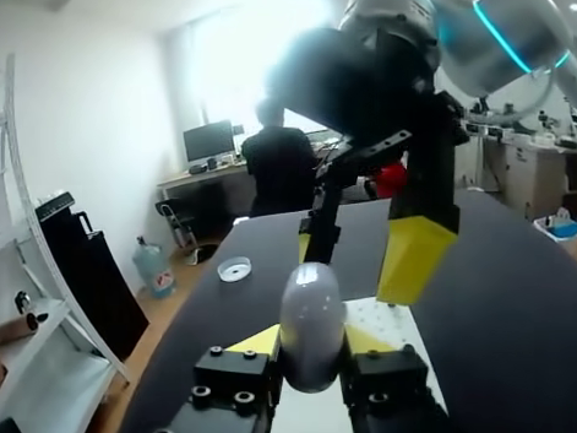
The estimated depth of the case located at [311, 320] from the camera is 76 millimeters.
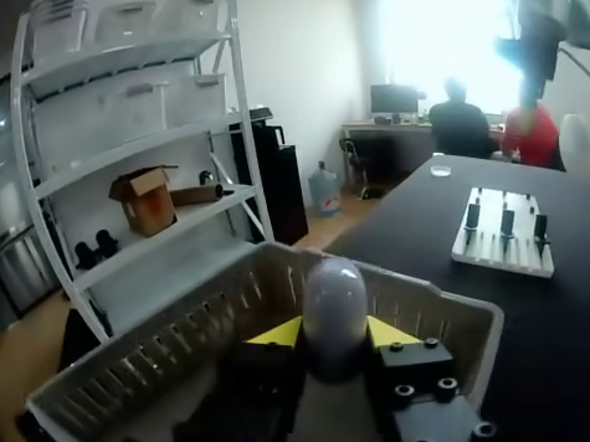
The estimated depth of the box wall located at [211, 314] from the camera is 252 millimeters.
